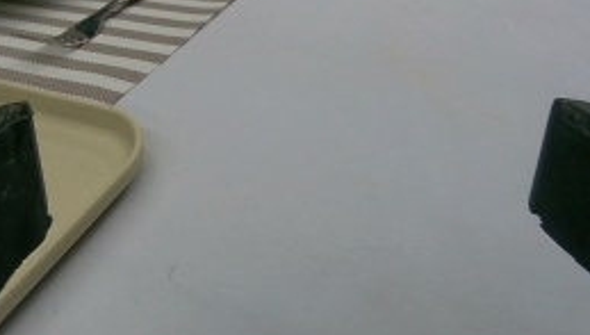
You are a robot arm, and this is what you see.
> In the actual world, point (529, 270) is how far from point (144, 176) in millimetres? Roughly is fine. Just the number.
149
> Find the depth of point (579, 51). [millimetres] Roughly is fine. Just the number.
284
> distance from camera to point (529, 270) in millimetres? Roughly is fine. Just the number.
172
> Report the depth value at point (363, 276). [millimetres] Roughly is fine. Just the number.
170
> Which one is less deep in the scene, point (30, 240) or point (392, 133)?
point (30, 240)
